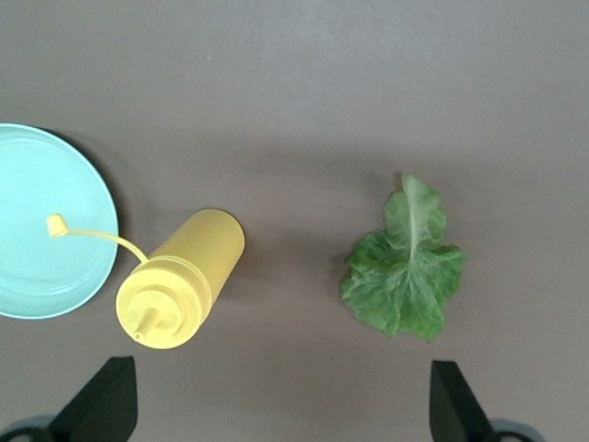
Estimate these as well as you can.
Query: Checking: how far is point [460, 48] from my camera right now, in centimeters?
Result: 44.4 cm
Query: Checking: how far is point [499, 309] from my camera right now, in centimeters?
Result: 51.3 cm
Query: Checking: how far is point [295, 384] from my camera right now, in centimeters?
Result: 55.5 cm
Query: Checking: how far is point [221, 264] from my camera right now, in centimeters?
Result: 42.1 cm
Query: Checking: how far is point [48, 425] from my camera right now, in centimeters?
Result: 11.9 cm
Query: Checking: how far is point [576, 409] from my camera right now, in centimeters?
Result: 53.7 cm
